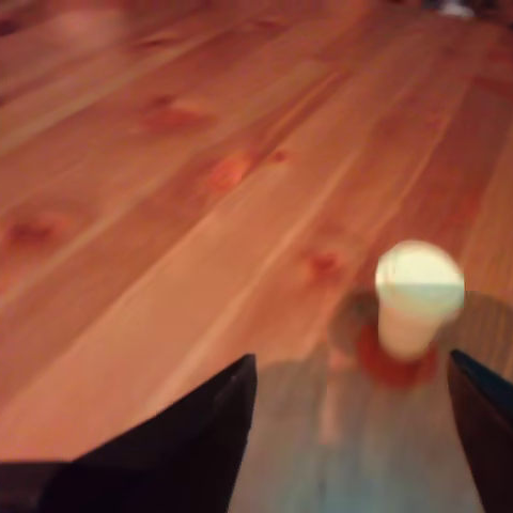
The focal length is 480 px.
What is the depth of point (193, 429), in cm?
9.2
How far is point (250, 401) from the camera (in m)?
0.12
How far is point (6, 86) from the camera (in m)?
0.36
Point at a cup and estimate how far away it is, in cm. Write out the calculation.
Pixel: (418, 280)
Endpoints: (380, 302), (463, 297)
Apparent size = sqrt((463 - 380)**2 + (302 - 297)**2) = 83 px
True size ~ 3.5 cm
Distance from the camera = focal length * true size / apparent size = 480 * 3.5 / 83 = 20.2 cm
